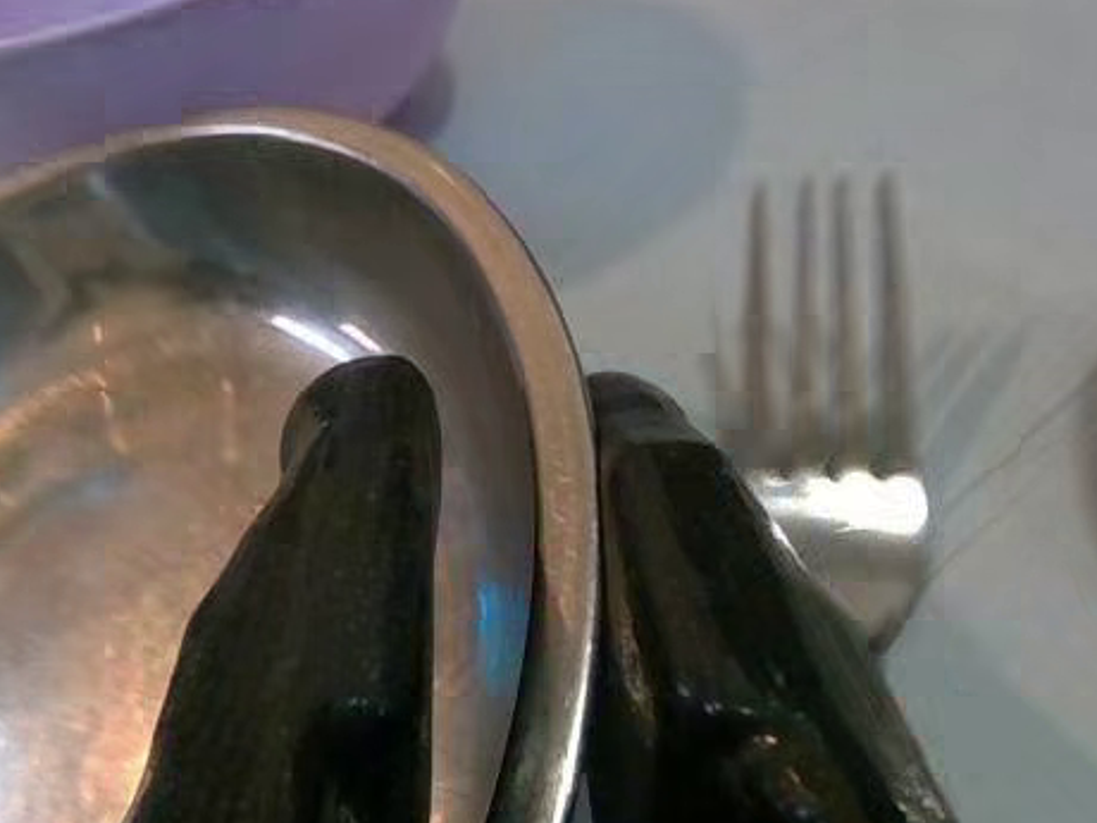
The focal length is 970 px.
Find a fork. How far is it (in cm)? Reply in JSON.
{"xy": [831, 466], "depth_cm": 13.5}
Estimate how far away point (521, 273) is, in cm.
10.0
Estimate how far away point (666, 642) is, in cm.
6.2
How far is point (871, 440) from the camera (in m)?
0.137
